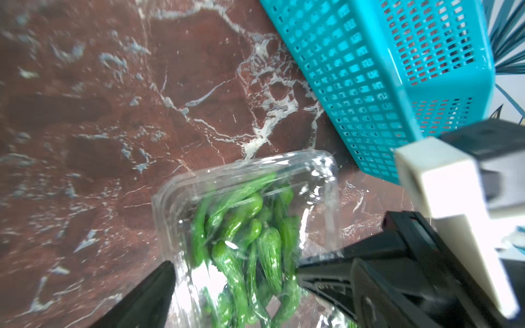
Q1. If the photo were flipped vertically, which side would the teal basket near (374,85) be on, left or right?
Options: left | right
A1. right

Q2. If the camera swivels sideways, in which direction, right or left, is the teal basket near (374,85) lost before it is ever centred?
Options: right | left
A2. left

